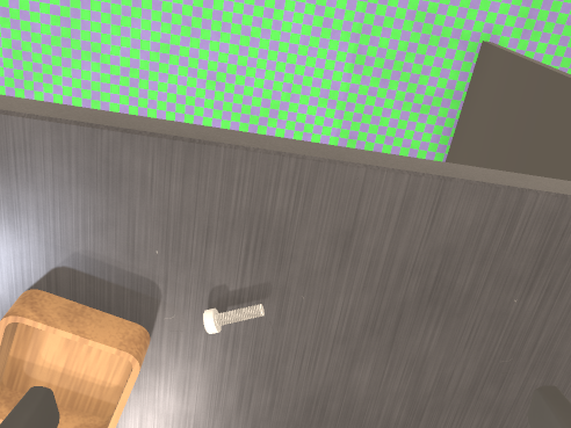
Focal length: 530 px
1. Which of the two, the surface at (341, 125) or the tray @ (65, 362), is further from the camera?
the surface at (341, 125)
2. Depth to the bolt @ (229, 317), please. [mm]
about 326 mm
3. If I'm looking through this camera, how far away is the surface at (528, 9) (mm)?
about 1026 mm
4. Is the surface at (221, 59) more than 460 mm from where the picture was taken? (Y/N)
Y
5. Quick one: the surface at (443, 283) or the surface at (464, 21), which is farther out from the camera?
the surface at (464, 21)
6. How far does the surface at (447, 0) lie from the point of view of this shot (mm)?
about 1019 mm
